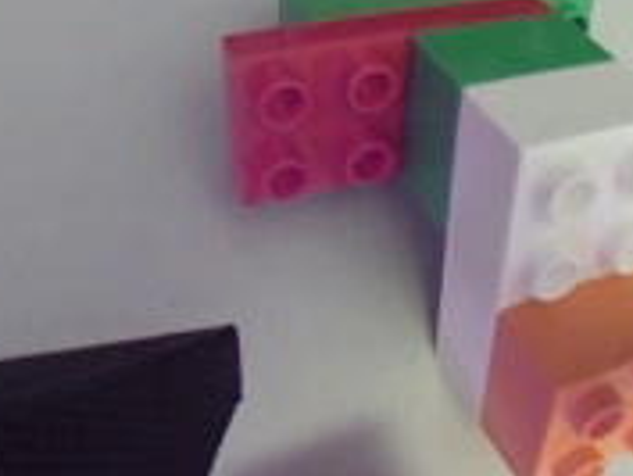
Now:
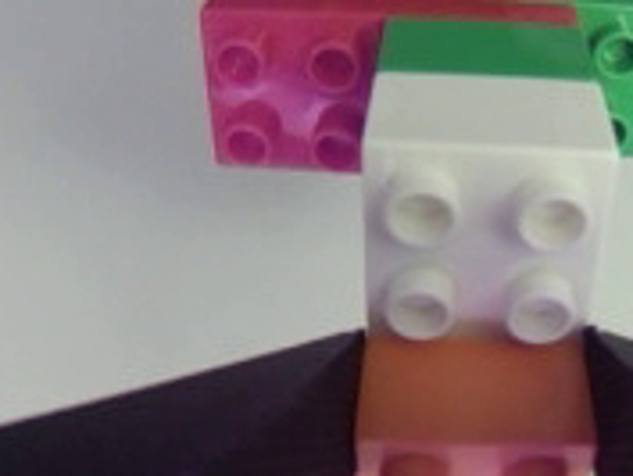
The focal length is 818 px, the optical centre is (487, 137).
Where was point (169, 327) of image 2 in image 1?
[604, 6]
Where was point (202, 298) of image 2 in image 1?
out of view
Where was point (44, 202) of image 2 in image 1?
out of view
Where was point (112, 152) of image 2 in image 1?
out of view
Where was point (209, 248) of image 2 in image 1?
out of view
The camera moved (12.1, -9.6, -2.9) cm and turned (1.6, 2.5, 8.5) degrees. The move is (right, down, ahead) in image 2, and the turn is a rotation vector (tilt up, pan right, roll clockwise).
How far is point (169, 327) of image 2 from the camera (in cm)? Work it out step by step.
In image 1: (604, 6)
Lens distortion: too large to triangulate
Depth by eye ~ 24.9 cm
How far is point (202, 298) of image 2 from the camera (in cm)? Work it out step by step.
In image 1: out of view, so can't triangulate
Depth by eye ~ 25.7 cm
